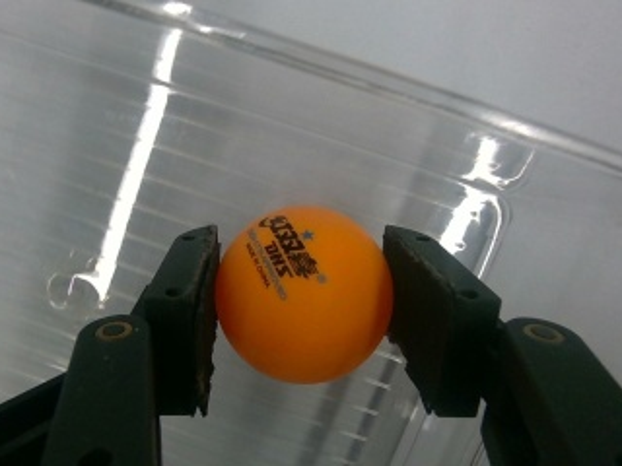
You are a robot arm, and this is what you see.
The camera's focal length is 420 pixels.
**Question:** Is the ball's width under 1 cm? Answer yes or no.
**Answer:** No

**Question:** Quick one: depth of the ball?
**Answer:** 7.9 cm

